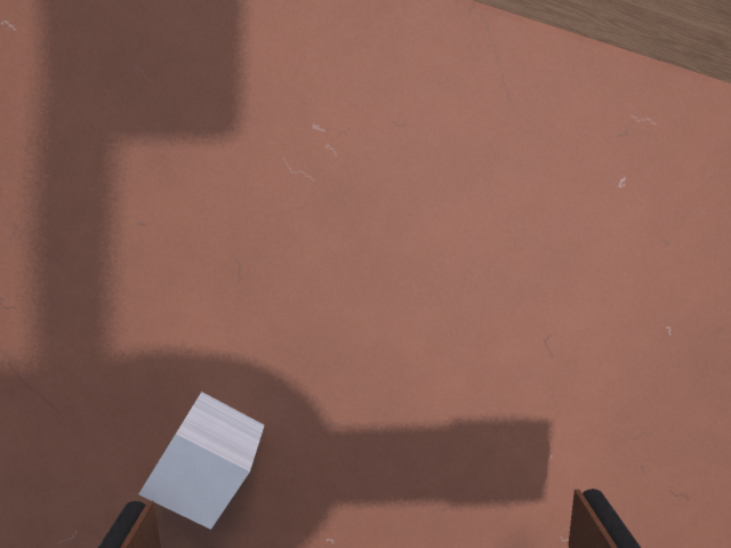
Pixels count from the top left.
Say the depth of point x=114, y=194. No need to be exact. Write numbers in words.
Twelve centimetres

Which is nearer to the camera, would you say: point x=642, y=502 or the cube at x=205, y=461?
The cube at x=205, y=461

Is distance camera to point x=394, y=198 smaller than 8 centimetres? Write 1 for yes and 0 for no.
0

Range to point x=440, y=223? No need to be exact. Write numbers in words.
Twelve centimetres

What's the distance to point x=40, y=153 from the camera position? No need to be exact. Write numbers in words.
Twelve centimetres

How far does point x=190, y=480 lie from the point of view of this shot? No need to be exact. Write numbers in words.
Twelve centimetres

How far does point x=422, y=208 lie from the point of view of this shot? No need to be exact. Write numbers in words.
Twelve centimetres

